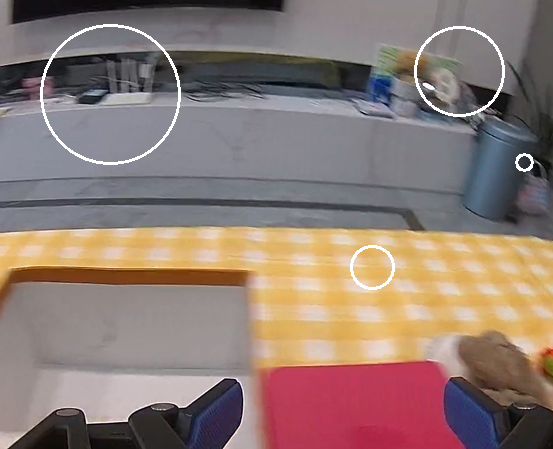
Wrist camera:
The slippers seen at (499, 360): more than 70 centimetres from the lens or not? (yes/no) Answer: no
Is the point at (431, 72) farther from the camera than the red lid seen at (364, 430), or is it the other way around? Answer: the point at (431, 72)
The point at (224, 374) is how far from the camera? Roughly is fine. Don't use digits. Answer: thirty-eight centimetres
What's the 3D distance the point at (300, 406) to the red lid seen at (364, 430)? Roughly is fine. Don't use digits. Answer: four centimetres
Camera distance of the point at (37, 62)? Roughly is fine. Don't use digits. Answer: one hundred seventy-three centimetres
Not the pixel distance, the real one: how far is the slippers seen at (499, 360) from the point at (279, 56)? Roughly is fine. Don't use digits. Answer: one hundred seventy-four centimetres
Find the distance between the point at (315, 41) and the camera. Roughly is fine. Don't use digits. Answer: one hundred seventy-nine centimetres
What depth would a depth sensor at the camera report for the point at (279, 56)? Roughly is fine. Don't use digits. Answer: one hundred eighty-three centimetres
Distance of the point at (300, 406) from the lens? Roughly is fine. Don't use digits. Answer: twenty-two centimetres
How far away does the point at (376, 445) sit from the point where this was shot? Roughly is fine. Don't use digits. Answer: twenty centimetres
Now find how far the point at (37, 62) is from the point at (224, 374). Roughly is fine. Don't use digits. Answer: one hundred ninety-five centimetres
